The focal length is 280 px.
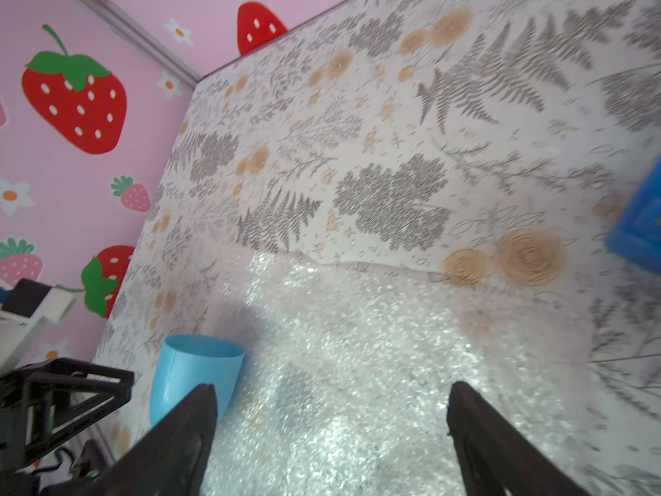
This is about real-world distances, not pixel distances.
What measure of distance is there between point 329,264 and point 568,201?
0.199m

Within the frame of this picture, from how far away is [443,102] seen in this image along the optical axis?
0.874ft

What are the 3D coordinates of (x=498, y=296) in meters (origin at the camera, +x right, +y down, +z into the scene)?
(0.119, 0.032, 0.197)

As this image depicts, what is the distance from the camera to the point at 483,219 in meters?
0.217

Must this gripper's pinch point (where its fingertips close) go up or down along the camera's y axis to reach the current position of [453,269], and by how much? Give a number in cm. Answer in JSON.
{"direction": "up", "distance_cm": 3.4}

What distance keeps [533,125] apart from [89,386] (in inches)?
17.60

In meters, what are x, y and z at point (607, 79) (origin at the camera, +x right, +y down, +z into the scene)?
(0.196, -0.111, 0.194)

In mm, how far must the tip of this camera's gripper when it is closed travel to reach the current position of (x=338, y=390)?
167

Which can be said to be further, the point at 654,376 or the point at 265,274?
the point at 265,274

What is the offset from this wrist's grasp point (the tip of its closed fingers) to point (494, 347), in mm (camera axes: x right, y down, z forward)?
(111, 14, 94)

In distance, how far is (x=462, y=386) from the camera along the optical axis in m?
0.091

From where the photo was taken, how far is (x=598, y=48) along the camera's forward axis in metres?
0.202

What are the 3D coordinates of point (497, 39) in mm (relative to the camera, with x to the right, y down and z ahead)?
(153, -178, 251)

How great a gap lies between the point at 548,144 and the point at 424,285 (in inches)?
5.23

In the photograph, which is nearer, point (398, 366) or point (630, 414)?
point (630, 414)

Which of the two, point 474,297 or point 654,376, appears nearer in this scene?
point 654,376

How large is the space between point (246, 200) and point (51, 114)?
1.615 ft

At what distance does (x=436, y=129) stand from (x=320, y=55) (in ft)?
0.823

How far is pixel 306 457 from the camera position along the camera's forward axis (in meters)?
0.248

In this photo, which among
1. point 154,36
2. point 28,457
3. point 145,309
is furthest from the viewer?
point 154,36

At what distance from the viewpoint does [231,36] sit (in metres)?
0.586

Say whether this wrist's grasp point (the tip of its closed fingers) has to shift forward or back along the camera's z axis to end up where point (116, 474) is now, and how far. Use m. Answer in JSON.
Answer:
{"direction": "back", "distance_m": 0.035}

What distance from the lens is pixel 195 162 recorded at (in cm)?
57.2

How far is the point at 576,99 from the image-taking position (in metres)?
0.202

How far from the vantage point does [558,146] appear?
0.200m

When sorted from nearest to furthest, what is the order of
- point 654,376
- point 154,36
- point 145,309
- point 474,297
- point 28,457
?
point 654,376 → point 474,297 → point 28,457 → point 145,309 → point 154,36

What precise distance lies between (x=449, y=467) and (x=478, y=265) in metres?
0.129
